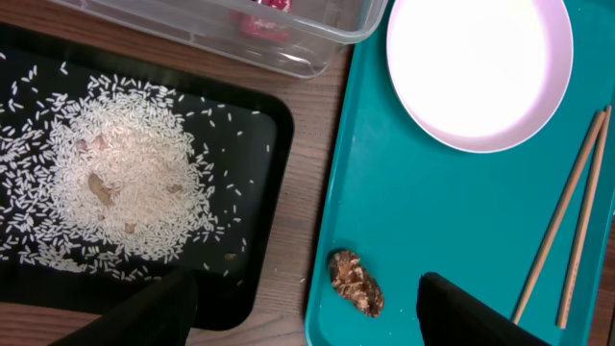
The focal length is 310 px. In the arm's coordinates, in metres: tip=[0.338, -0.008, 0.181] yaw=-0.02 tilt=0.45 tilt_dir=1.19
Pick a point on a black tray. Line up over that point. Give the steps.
Black tray: at (35, 284)
Spot straight below the gripper: (273, 206)
Gap right in the picture ≈ -0.187 m
Gap up in the picture ≈ -0.060 m
Picture right, in the arm's axes = (cos(yaw), sin(yaw)) = (cos(-0.02), sin(-0.02)) = (1.000, -0.020)
Picture up, in the arm's axes = (-sin(yaw), cos(yaw)) = (0.020, 1.000)
Move = gap right × picture right + gap up × picture up = -0.187 × (1.000, -0.020) + (-0.060) × (0.020, 1.000) = (-0.188, -0.056) m
Goal = tip + move = (0.338, -0.008) + (-0.188, -0.056) = (0.150, -0.064) m
Distance to move = √((-0.188)² + (-0.056)²) = 0.196 m
Lined up before moving (within 0.02 m)? 0.196 ≥ 0.02, so no
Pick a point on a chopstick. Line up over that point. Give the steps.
Chopstick: at (597, 162)
Spot straight below the gripper: (273, 206)
Gap right in the picture ≈ 0.341 m
Gap up in the picture ≈ 0.040 m
Picture right, in the arm's axes = (cos(yaw), sin(yaw)) = (cos(-0.02), sin(-0.02)) = (1.000, -0.020)
Picture up, in the arm's axes = (-sin(yaw), cos(yaw)) = (0.020, 1.000)
Move = gap right × picture right + gap up × picture up = 0.341 × (1.000, -0.020) + 0.040 × (0.020, 1.000) = (0.342, 0.033) m
Goal = tip + move = (0.338, -0.008) + (0.342, 0.033) = (0.680, 0.025) m
Distance to move = √(0.342² + 0.033²) = 0.344 m
Lined up before moving (within 0.02 m)? 0.344 ≥ 0.02, so no
